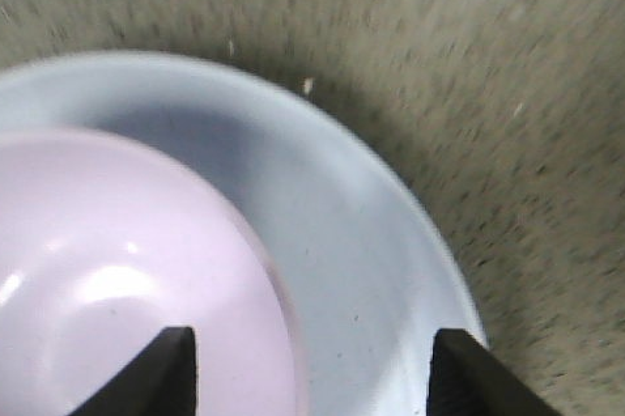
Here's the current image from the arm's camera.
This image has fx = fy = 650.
the bowl seen at <52, 247> along-axis distance ahead of gripper: 8.7 cm.
the bowl seen at <52, 247> L/R of the jaws: Left.
